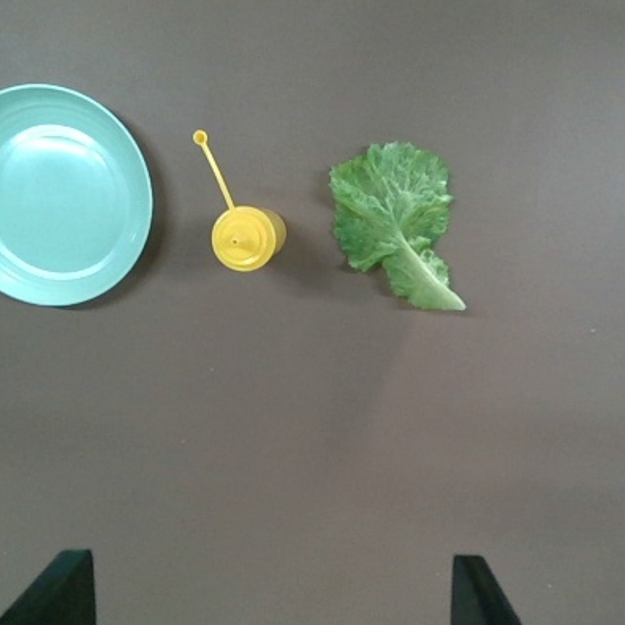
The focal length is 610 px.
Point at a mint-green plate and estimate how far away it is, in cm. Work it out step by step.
Location: (46, 193)
Endpoints: (45, 86), (45, 304)
Size in pixels = 304 − 86 = 218 px
Real size ≈ 19.8 cm
Depth = focal length × real size ÷ size in pixels = 610 × 19.8 ÷ 218 = 55.4 cm
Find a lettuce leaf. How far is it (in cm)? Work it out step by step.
Location: (390, 192)
Endpoints: (384, 145), (402, 295)
Size in pixels = √((402 − 384)² + (295 − 145)²) = 151 px
Real size ≈ 14.0 cm
Depth = focal length × real size ÷ size in pixels = 610 × 14.0 ÷ 151 = 56.6 cm
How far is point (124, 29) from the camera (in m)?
0.554
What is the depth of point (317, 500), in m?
0.642
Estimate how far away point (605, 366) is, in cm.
61.1
